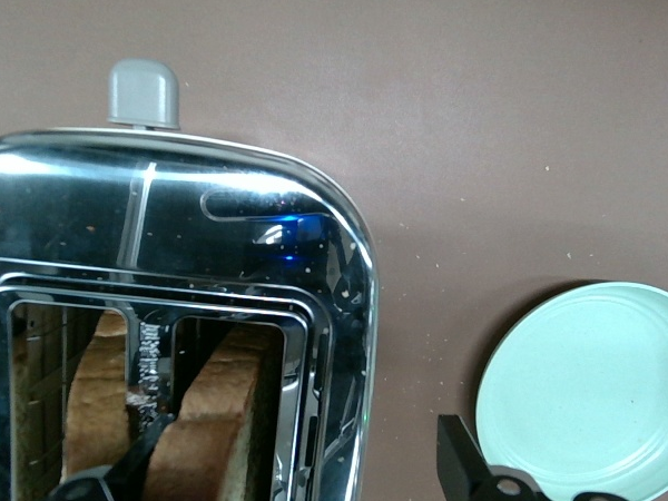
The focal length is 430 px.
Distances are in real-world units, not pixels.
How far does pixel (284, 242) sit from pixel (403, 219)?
Roughly 20.2 centimeters in a straight line.
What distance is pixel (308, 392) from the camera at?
About 14.8 centimeters.
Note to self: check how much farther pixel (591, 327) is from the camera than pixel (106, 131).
That's about 20.3 centimeters.
